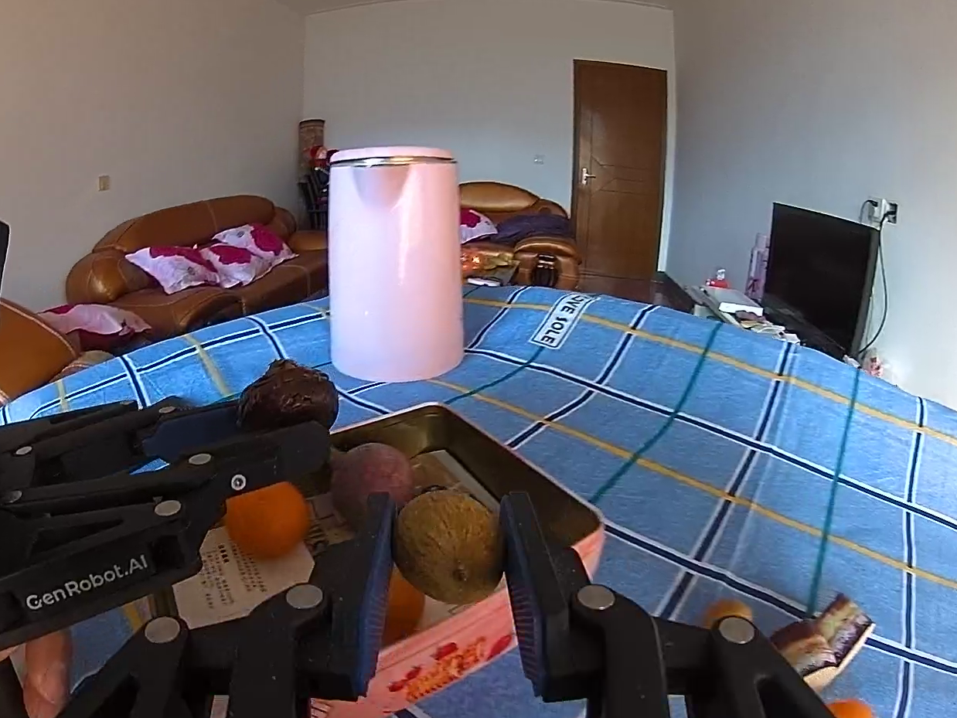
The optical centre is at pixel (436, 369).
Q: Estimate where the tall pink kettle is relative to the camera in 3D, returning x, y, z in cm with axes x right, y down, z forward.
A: -4.1, -10.3, 40.6
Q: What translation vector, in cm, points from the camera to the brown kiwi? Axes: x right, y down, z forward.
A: 0.2, 3.7, 10.3
